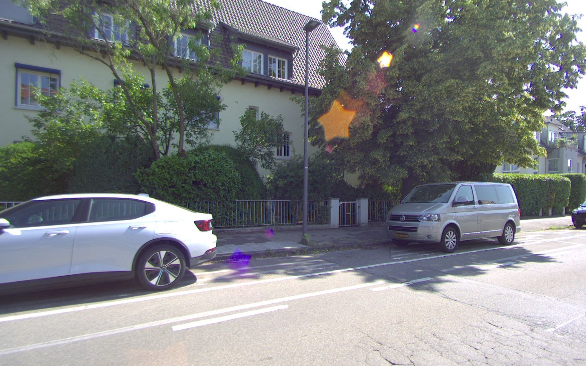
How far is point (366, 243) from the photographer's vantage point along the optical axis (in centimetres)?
953

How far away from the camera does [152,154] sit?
9.80 meters

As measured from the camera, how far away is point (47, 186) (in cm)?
928

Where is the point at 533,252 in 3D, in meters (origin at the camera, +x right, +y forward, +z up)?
(6.22, 7.91, -1.73)

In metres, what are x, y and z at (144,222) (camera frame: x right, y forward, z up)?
(-2.29, 4.86, -0.58)

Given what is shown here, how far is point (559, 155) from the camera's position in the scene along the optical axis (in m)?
31.3

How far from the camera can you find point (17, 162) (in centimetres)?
907

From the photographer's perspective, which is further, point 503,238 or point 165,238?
point 503,238

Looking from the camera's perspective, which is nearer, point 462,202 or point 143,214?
point 143,214

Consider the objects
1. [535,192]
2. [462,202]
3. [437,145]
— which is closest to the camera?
[462,202]

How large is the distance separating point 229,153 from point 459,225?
807 centimetres

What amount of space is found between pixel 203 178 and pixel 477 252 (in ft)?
26.8

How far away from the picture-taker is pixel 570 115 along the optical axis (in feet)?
167

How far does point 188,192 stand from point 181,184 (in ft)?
1.10

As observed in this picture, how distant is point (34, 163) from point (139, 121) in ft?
10.2

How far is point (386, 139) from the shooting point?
13126 mm

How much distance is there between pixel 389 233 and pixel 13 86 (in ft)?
49.4

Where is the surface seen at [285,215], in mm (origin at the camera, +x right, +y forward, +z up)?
(-307, 13523, -1355)

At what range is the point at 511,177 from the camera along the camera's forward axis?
19587 mm

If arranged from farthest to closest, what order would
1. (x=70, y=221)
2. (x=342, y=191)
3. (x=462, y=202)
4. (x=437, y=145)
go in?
(x=342, y=191) > (x=437, y=145) > (x=462, y=202) > (x=70, y=221)

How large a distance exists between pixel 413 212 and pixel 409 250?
1009mm

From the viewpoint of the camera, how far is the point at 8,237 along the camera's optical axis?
4.06m
